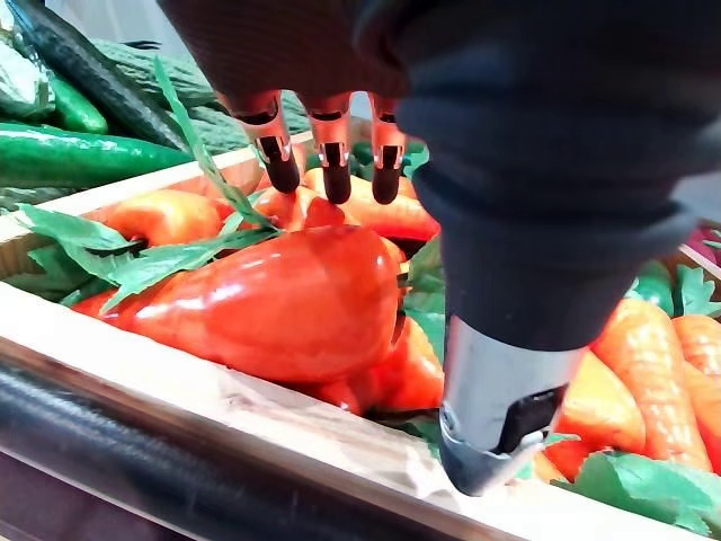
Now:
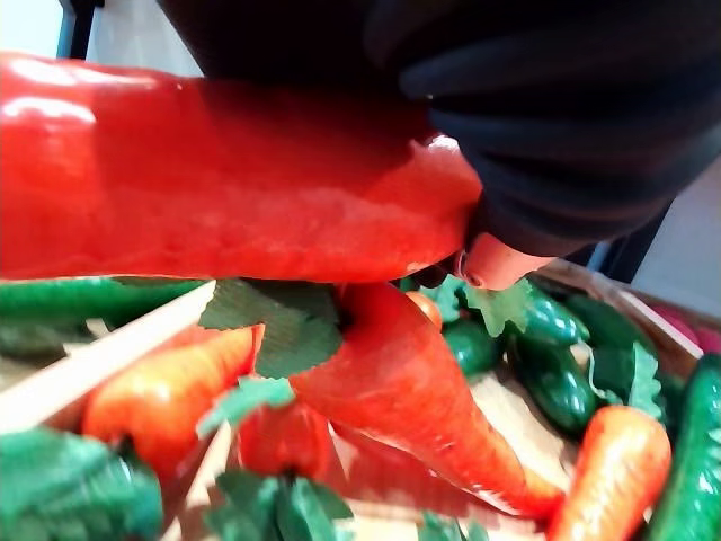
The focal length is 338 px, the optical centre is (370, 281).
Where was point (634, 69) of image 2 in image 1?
on the gripper
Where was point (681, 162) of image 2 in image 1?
on the gripper
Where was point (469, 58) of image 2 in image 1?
on the gripper
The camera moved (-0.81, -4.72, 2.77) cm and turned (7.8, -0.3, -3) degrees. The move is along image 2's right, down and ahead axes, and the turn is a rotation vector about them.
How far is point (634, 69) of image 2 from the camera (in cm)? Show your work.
Same point in image 1: it moves with the camera, so can't triangulate
Depth by eye ≈ 4.3 cm
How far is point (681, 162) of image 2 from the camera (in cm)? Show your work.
Same point in image 1: it moves with the camera, so can't triangulate
Depth by eye ≈ 5.2 cm
